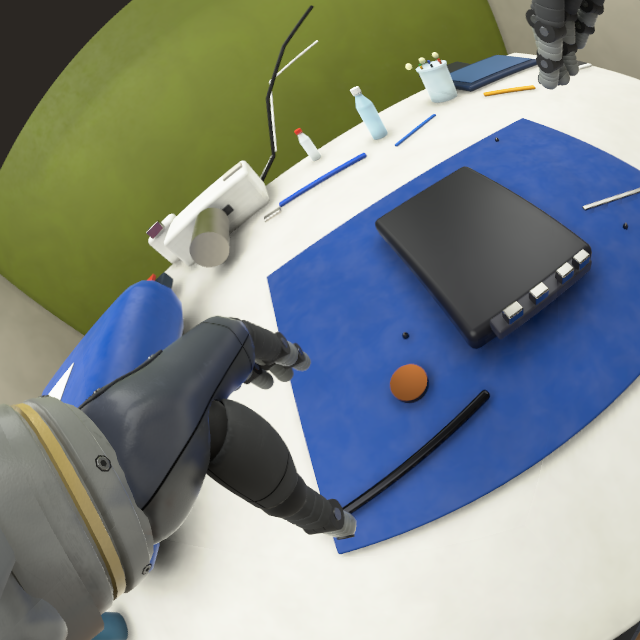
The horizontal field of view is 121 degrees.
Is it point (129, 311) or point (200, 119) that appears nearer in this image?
point (129, 311)

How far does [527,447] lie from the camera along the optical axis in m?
0.245

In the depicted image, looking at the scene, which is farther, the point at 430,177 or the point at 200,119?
the point at 200,119

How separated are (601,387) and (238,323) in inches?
14.25

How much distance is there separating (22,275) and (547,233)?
9.008ft

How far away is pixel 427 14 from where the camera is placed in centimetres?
105.3

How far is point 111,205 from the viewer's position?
56.55 inches

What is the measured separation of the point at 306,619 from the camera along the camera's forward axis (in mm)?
249

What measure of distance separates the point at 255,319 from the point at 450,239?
1.348ft

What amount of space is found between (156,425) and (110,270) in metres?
2.184

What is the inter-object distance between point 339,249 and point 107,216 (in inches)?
66.45

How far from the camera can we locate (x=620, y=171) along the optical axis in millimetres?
304

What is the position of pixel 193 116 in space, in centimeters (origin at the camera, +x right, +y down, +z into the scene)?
(-67.7, -108.8, 126.7)

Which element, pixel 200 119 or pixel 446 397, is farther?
pixel 200 119

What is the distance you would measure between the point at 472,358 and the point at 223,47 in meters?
1.740

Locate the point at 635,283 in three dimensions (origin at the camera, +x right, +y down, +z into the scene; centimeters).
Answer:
(40.9, -4.7, 23.7)

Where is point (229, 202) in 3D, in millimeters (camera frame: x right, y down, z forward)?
(-289, -375, 889)

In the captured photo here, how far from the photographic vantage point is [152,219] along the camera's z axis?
5.227 feet

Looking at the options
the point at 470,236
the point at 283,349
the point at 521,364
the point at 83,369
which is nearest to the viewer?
the point at 283,349

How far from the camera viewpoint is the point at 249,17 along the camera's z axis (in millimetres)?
956

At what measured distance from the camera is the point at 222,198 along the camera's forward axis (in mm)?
873

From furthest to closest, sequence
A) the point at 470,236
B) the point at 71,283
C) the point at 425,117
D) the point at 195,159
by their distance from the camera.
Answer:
1. the point at 71,283
2. the point at 195,159
3. the point at 425,117
4. the point at 470,236

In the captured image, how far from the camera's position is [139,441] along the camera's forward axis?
2.42 inches
